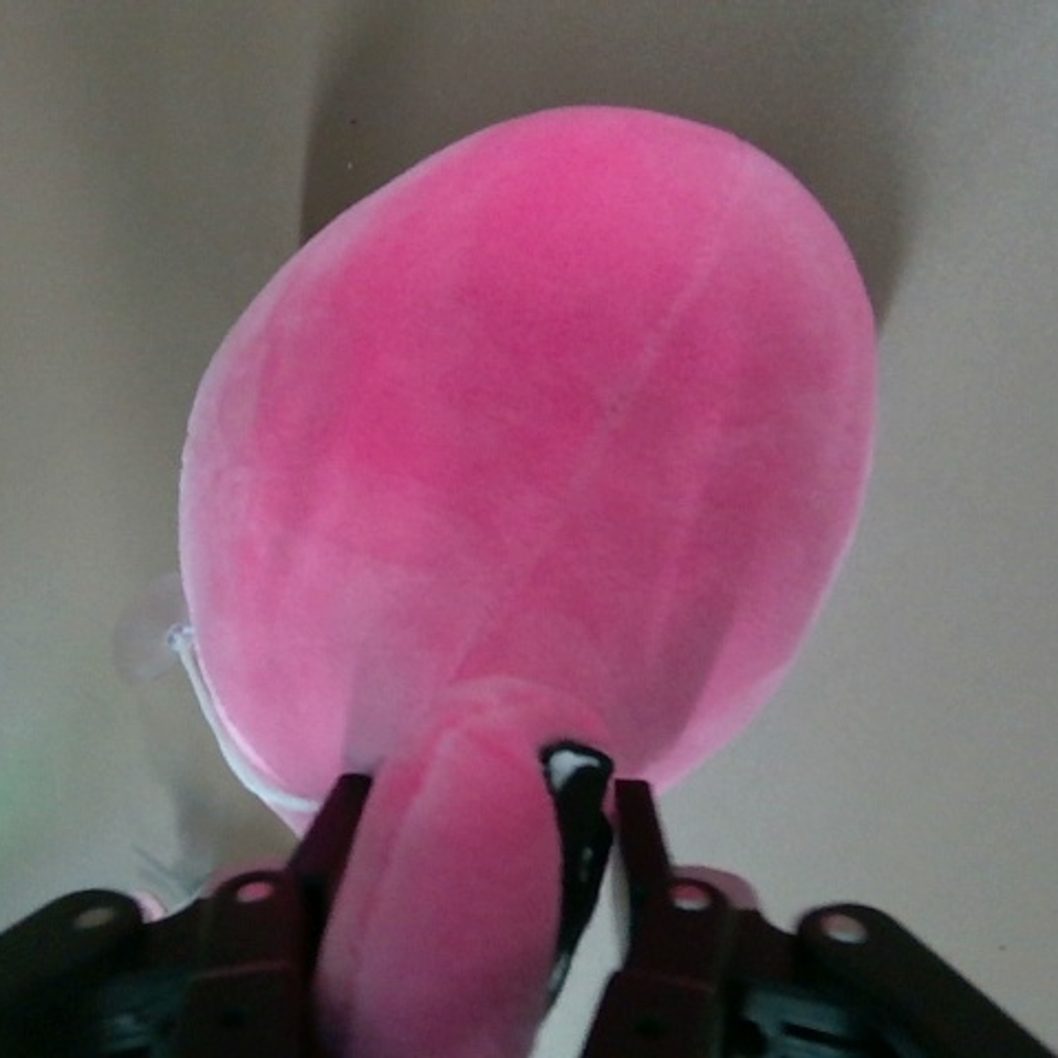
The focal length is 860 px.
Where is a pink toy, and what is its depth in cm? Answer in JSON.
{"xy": [530, 441], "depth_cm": 14.3}
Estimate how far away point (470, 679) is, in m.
0.137
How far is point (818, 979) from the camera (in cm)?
10.4
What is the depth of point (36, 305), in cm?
28.9
